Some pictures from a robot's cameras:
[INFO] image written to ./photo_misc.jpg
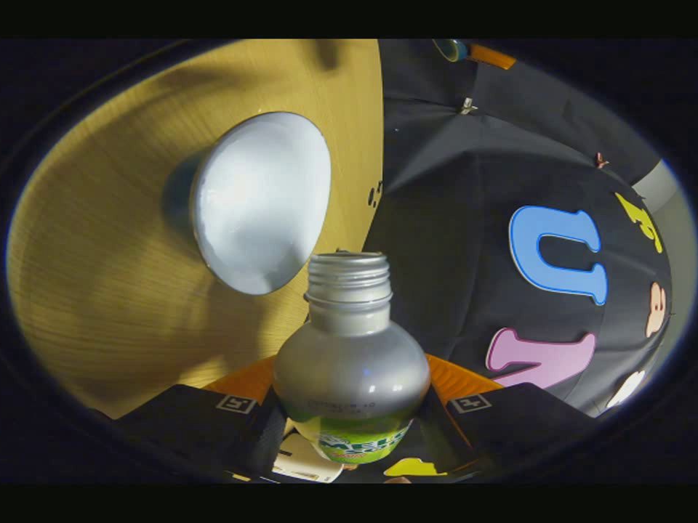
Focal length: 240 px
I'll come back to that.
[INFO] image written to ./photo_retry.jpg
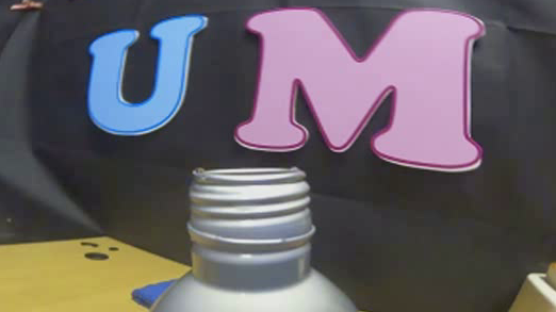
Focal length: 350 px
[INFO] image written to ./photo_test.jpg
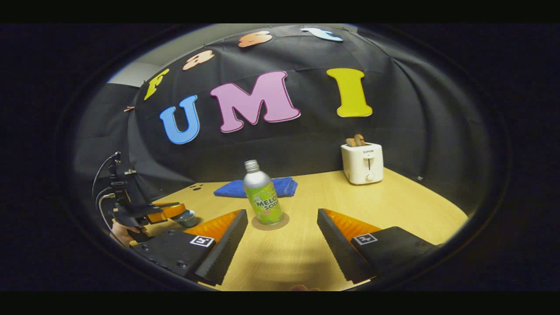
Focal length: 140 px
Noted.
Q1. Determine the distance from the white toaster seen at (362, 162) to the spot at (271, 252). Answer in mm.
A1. 436

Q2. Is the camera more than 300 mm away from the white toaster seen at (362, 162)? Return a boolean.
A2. true

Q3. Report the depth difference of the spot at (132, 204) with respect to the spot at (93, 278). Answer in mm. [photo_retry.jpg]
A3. 192

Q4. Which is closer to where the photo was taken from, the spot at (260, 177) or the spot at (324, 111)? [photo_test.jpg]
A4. spot at (260, 177)

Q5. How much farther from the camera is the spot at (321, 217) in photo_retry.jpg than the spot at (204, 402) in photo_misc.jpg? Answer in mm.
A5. 501

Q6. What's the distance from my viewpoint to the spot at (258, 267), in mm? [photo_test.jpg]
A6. 198

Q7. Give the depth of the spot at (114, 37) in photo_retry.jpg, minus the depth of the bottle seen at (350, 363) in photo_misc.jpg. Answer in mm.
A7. 636

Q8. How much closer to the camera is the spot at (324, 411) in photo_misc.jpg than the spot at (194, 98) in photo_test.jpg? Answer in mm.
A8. 513

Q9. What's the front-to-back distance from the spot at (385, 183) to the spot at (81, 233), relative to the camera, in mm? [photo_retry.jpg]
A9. 226

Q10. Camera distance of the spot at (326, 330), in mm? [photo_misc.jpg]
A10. 88

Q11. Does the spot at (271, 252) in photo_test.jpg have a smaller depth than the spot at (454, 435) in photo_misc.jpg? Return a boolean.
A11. false

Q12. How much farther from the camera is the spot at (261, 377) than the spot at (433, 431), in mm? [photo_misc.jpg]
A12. 29

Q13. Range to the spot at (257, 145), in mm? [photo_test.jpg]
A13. 671

